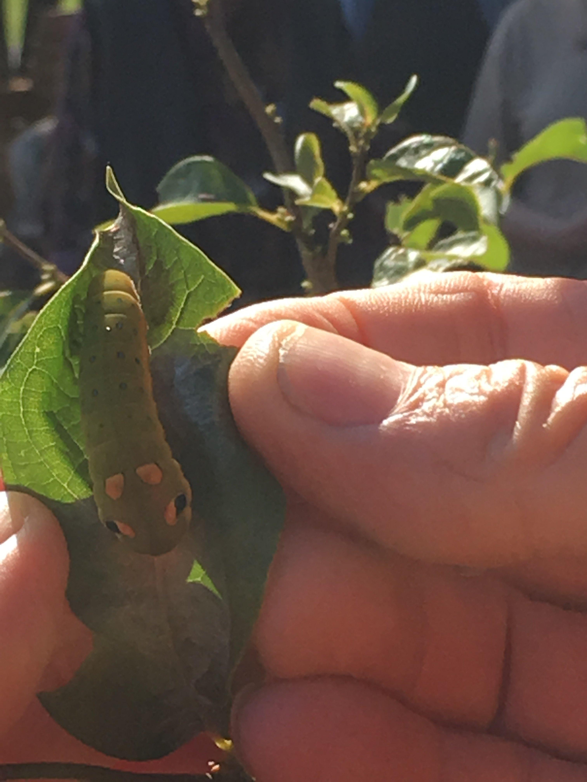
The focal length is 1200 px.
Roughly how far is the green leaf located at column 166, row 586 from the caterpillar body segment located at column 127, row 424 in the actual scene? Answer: 23 mm
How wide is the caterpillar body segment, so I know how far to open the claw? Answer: 9 mm
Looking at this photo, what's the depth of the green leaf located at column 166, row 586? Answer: 154 mm
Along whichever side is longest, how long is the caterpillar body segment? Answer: 35 mm
